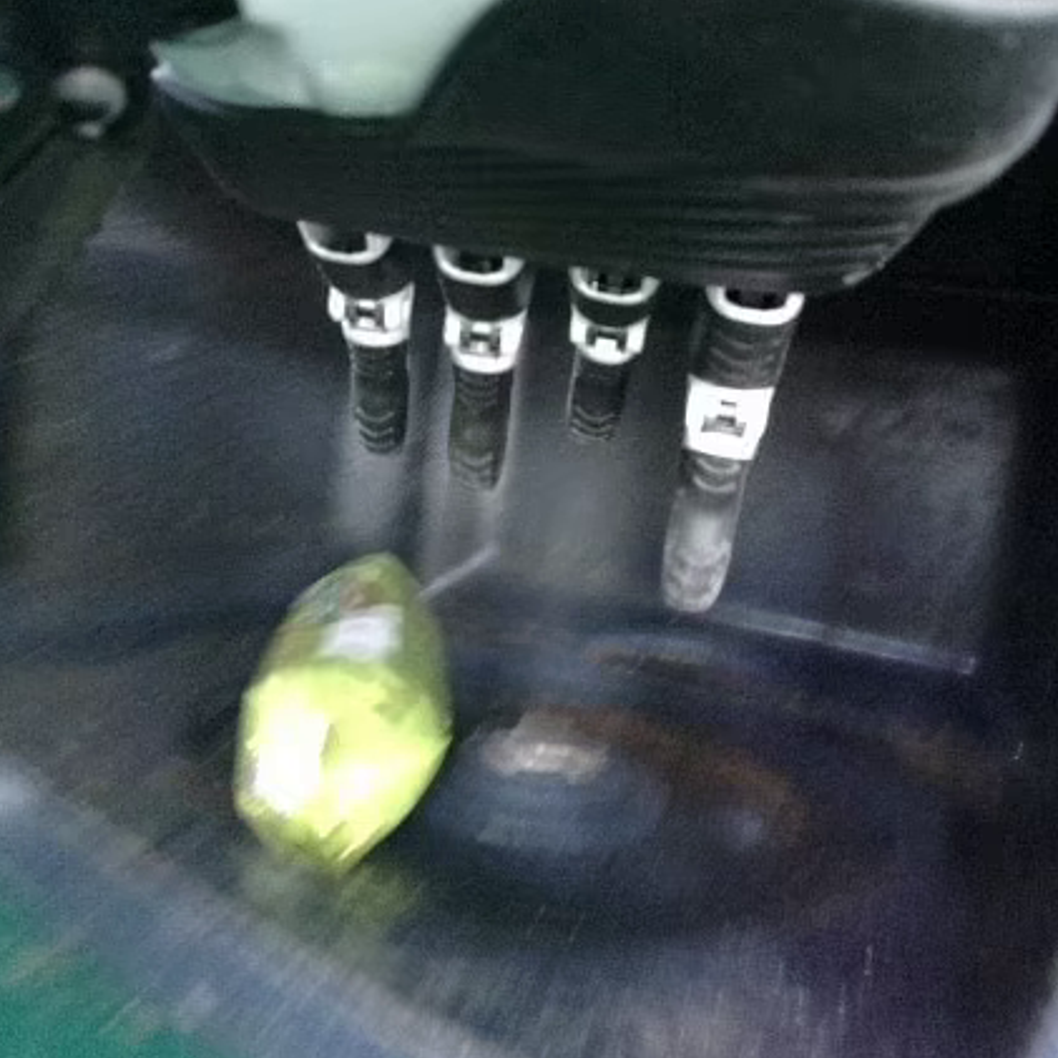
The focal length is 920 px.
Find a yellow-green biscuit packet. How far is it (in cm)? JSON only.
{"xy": [345, 702], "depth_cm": 23.6}
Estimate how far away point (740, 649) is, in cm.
43.3
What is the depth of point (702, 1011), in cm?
16.7
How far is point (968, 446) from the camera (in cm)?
39.7
